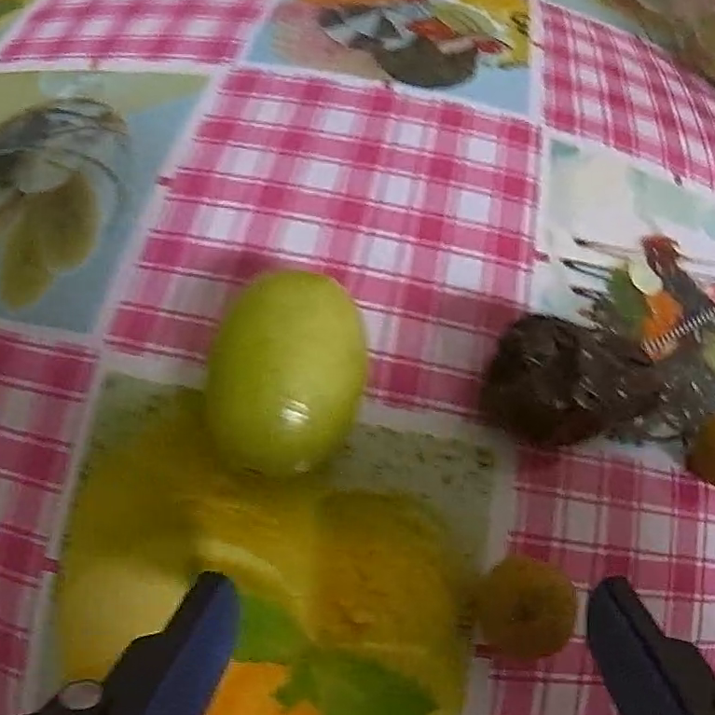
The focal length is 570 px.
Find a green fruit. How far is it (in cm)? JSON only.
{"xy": [286, 364], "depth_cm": 12.2}
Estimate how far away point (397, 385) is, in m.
0.162
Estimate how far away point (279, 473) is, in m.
0.129
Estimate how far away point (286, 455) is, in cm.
12.6
